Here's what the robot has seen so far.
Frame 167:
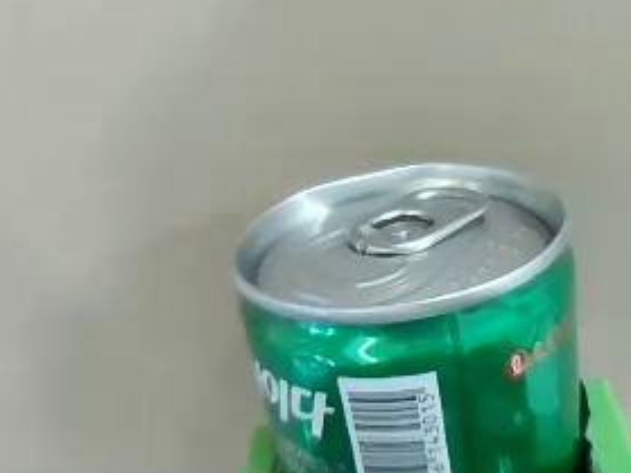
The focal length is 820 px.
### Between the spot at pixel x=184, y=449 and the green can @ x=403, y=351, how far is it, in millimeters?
Just about 111mm.

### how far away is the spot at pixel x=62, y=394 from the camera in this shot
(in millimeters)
193mm from the camera.

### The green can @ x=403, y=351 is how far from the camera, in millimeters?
Estimated at 106mm.

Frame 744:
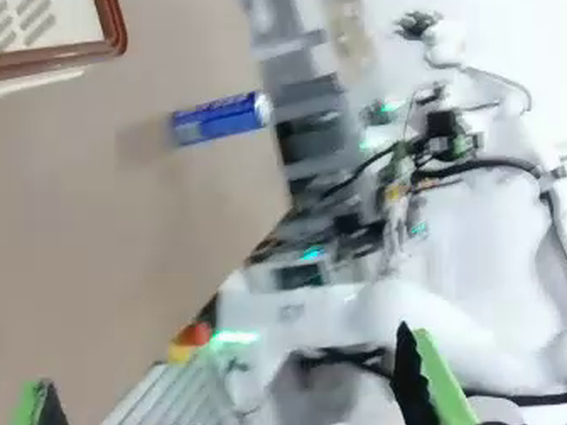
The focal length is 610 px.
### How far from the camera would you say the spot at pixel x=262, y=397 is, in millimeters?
I'd estimate 1185mm.

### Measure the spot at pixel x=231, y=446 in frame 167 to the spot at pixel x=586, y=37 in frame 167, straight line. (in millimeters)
Approximately 128mm.

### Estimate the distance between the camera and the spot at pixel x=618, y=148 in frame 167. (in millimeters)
170mm, roughly.

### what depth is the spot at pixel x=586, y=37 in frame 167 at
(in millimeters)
About 160mm from the camera.

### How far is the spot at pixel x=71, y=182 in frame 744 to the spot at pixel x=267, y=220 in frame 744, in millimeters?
About 533mm apart.

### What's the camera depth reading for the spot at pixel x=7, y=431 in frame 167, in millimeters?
198mm, roughly.

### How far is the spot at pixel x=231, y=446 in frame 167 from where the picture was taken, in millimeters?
200mm or so.

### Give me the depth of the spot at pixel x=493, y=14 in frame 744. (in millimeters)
3953mm from the camera.

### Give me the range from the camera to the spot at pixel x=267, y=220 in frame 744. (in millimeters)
1103mm from the camera.

